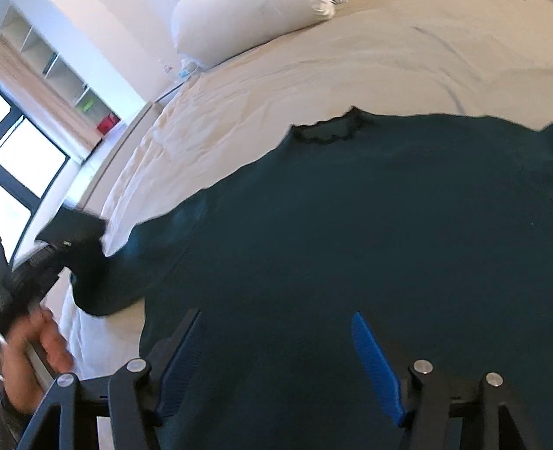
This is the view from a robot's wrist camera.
How far away from the viewer does the spot at pixel (317, 43) sit in inches? -> The distance from the camera to the spot at pixel (317, 43) is 24.3 in.
Looking at this photo, what's the depth of the spot at pixel (129, 77) in inches? -> The depth of the spot at pixel (129, 77) is 59.6 in.
Could you estimate how far the spot at pixel (324, 100) is from the camera in inches? -> The spot at pixel (324, 100) sits 16.4 in from the camera.
